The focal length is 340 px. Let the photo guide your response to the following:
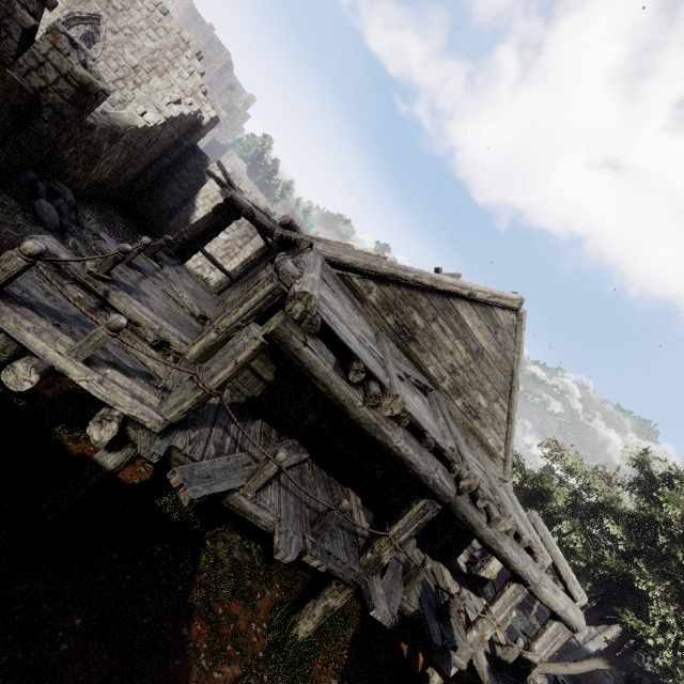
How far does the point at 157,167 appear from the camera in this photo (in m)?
19.0

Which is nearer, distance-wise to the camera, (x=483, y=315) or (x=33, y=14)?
(x=483, y=315)

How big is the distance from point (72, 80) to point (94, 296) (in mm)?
8617

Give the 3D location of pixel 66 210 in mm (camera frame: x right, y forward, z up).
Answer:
(-10222, 12703, 4903)

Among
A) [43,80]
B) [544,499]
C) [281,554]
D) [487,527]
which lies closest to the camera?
[281,554]

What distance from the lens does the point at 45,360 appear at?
12.6 feet

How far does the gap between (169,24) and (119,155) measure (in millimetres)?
8034

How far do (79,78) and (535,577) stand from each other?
17789 millimetres

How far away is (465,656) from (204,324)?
31.8ft

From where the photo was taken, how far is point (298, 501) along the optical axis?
604 cm

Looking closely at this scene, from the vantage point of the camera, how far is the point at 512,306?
8.14 m

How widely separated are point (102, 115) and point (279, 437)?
1460cm

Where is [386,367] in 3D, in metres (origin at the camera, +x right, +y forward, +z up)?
(0.80, 6.18, -0.45)

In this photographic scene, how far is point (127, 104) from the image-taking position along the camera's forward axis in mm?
18062

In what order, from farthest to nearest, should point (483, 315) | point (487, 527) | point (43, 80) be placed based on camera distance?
point (43, 80) → point (483, 315) → point (487, 527)

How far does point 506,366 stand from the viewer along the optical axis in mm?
8734

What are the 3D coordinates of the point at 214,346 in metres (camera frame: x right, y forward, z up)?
(-2.38, 6.37, -0.09)

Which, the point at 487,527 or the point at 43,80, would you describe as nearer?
the point at 487,527

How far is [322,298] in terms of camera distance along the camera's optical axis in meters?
5.62

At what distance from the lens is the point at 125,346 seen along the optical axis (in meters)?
5.45

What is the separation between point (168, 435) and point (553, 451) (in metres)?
16.4

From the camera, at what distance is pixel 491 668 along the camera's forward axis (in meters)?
8.23

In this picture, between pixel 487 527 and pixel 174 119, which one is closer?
pixel 487 527
